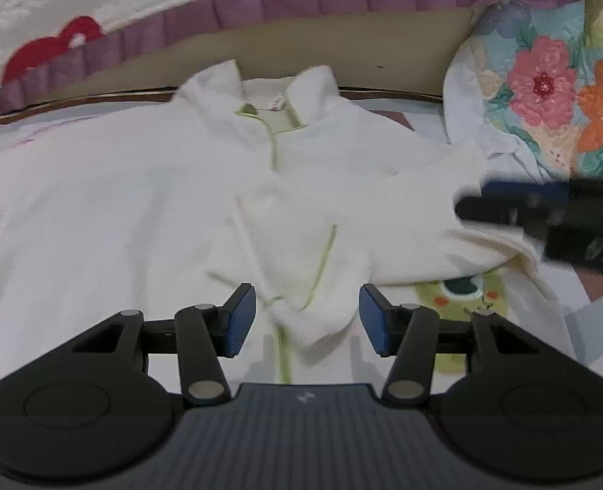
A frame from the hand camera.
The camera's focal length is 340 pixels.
(1) How far is point [61, 286] from point [467, 270] in mm?
Solution: Approximately 353mm
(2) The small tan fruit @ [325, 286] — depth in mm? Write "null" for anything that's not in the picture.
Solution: null
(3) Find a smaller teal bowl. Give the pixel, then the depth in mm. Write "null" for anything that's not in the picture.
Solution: null
(4) The white fleece jacket @ [126, 203] to point [365, 377], how far in mm? Write "null" for anything that's not in the picture.
Solution: Approximately 249mm
